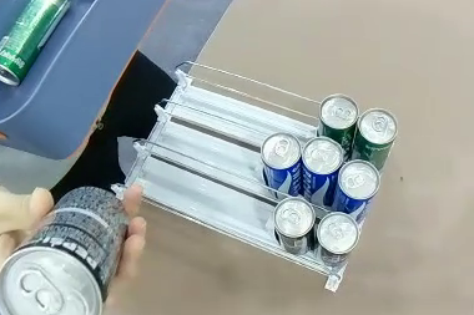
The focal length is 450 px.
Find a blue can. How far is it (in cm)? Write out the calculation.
Pixel: (322, 157)
Edge pixels: (303, 167), (337, 175)
Apparent size = √((337 − 303)² + (175 − 167)²) = 35 px
Real size ≈ 4.4 cm
Distance from the camera = focal length × real size / apparent size = 450 × 4.4 / 35 = 56.6 cm
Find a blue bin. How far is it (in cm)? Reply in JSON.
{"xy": [114, 18], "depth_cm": 44.8}
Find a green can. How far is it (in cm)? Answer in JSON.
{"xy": [11, 60], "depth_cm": 46.6}
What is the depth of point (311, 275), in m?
0.648
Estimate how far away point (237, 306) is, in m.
0.650
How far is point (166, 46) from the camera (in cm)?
188.7
